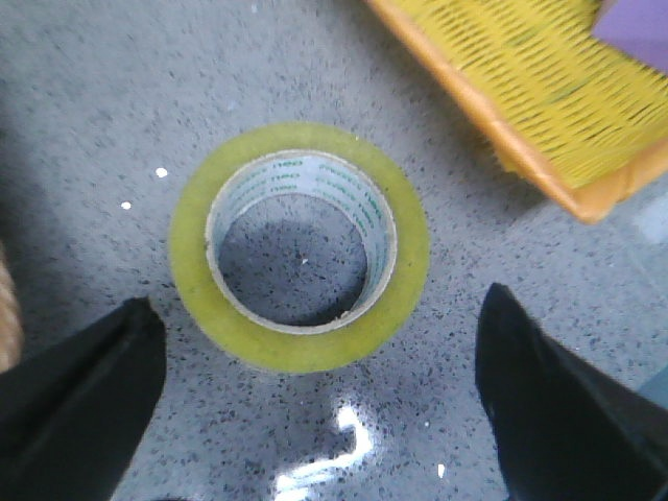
depth from camera for the spot at x=621, y=171
[1] 5.6 in [2] 2.4 in [3] 3.7 in [4] 8.6 in

4

Compared to the spot at x=18, y=398, how much farther from the lens is the spot at x=430, y=95?
[1] 28.4 in [2] 9.3 in [3] 16.3 in

2

How much more distant from the viewpoint is the spot at x=116, y=65 than the spot at x=247, y=445?
[1] 2.1 in [2] 3.8 in

1

How far is the spot at x=251, y=160 from where the picture was taken?
[1] 8.9 in [2] 19.4 in

1

Report the depth value at the spot at x=621, y=368.
[1] 10.5 in [2] 18.8 in

1

Distance between the spot at x=116, y=65 and the spot at x=251, y=160 please
[1] 7.8 in [2] 4.7 in [3] 2.8 in

2

